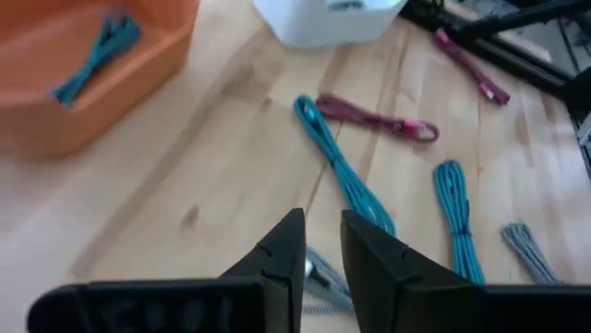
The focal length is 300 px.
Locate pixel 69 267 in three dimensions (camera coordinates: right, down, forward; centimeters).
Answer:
(-14.7, 6.4, 19.1)

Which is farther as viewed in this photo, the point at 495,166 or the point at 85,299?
the point at 495,166

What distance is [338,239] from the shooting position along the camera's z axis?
0.257 metres

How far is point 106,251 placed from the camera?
0.201 metres

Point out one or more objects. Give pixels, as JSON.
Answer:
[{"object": "teal cable", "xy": [98, 51]}]

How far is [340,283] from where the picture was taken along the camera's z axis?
234 millimetres

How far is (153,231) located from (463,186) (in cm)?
29.9

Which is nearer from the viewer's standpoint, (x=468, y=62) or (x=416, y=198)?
(x=416, y=198)

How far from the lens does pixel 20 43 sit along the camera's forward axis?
0.257m

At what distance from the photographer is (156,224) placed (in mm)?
220

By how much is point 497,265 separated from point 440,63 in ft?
1.039

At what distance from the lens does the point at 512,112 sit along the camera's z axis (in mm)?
454

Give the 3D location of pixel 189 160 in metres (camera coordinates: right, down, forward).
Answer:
(-0.093, -0.007, 0.256)

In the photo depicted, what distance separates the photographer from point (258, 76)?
333 millimetres

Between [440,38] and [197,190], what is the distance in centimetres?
46.6

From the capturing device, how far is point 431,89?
42.2cm

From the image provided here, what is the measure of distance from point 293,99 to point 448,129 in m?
0.208

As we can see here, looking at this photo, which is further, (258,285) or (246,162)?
(246,162)
